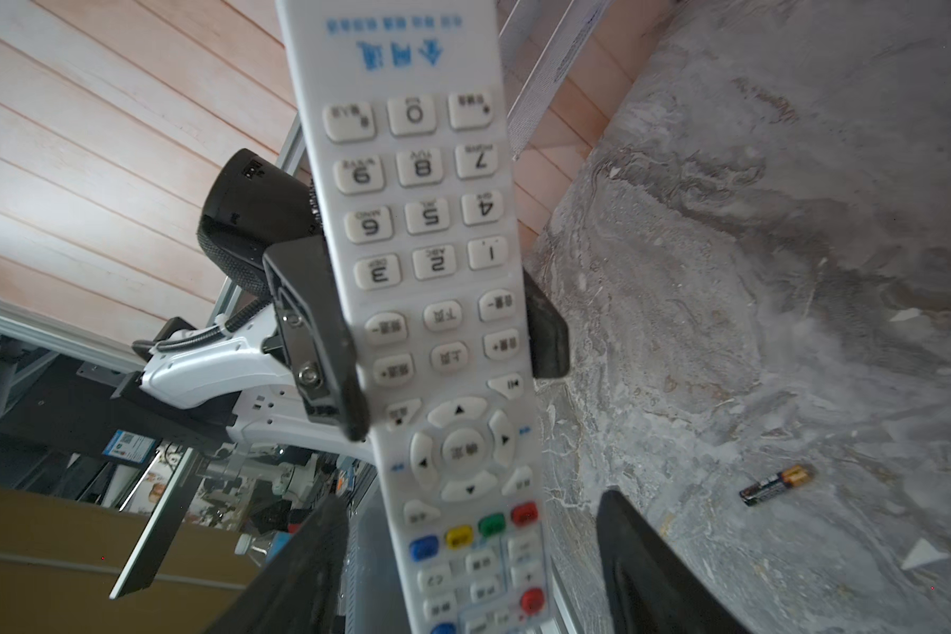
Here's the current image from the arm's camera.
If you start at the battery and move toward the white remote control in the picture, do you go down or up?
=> up
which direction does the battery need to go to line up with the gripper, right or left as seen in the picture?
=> left
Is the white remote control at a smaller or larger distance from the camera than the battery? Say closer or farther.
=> closer
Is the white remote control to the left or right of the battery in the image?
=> left
